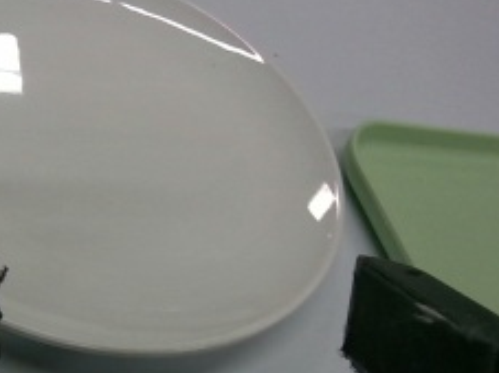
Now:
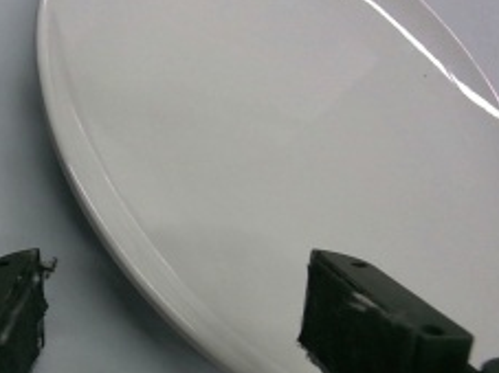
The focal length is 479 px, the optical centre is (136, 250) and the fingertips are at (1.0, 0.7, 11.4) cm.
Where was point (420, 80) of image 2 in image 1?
[213, 65]
